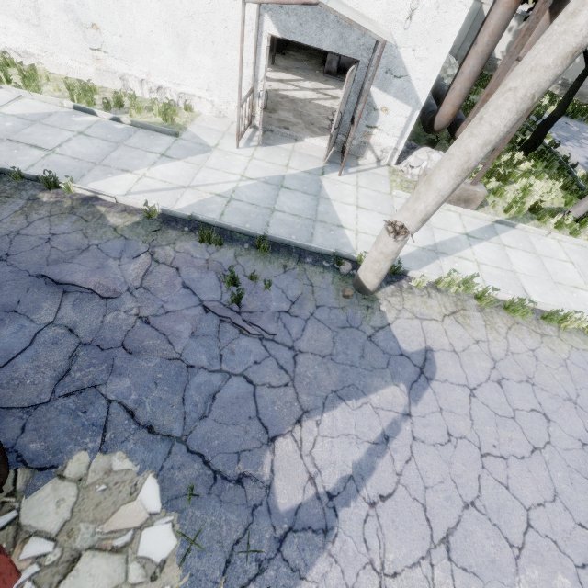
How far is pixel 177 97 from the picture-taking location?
8.77 m

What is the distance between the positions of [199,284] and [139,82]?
7608 millimetres

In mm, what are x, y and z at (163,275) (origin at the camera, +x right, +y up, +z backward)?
(-2244, 323, -5039)

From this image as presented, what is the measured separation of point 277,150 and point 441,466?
8298 mm

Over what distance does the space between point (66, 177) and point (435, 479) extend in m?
8.00

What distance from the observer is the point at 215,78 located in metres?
8.25

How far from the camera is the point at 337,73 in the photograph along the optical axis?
14008 mm

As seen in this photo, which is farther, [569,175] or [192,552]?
[569,175]

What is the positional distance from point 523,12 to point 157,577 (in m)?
30.5

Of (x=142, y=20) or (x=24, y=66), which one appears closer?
(x=142, y=20)

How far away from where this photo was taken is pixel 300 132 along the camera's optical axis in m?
9.29

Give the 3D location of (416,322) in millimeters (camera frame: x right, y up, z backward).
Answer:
(2298, -525, -5508)

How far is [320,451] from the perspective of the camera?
3.82 m

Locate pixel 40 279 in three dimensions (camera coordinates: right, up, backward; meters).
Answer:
(-3.87, 0.22, -4.50)

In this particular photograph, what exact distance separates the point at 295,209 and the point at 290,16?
4673 mm

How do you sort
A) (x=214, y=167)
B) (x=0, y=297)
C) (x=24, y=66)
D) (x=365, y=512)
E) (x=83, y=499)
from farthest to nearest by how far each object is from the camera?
(x=24, y=66) → (x=214, y=167) → (x=0, y=297) → (x=365, y=512) → (x=83, y=499)

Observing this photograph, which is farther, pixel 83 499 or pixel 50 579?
pixel 83 499

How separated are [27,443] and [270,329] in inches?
125

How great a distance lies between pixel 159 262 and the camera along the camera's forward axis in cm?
519

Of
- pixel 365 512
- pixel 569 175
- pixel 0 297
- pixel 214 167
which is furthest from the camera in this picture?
pixel 569 175

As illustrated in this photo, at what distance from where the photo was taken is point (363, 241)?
6.69 metres

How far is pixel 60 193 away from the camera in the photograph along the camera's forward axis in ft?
18.9

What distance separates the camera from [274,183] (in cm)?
743
